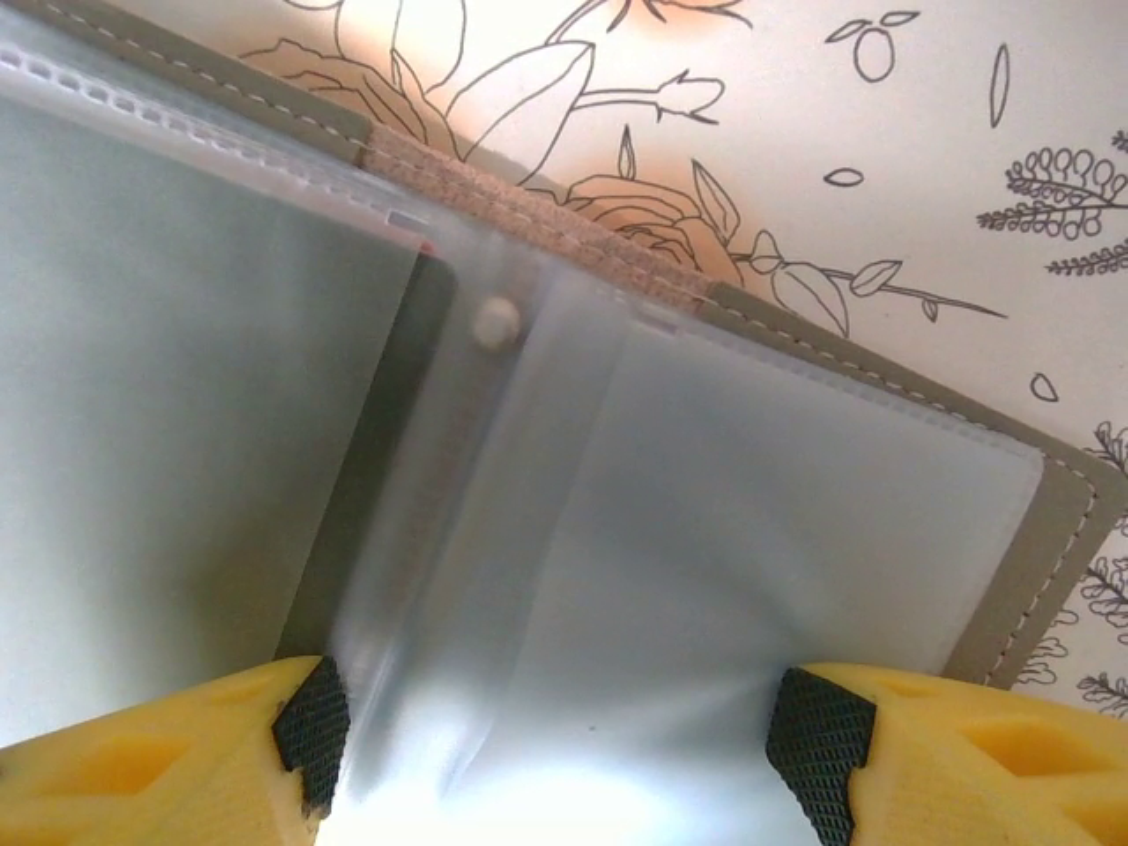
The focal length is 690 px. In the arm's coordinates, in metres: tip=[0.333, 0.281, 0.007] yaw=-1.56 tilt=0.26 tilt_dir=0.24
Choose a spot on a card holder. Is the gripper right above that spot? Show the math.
Card holder: pixel (1054, 513)
Where the gripper would land: (577, 684)
Offset right in the image ≈ 0.062 m
Offset up in the image ≈ 0.023 m
Image right, in the arm's axes = (cos(yaw), sin(yaw)) = (cos(-1.56), sin(-1.56)) = (0.011, -1.000)
Image up, in the arm's axes = (-sin(yaw), cos(yaw)) = (1.000, 0.011)
Move = offset right × image right + offset up × image up = 0.062 × (0.011, -1.000) + 0.023 × (1.000, 0.011) = (0.024, -0.062) m
Goal = tip + move = (0.333, 0.281) + (0.024, -0.062) = (0.357, 0.219) m
Length of the move = √(0.024² + (-0.062)²) = 0.066 m
Lined up (within 0.02 m)? 0.066 ≥ 0.02, so no
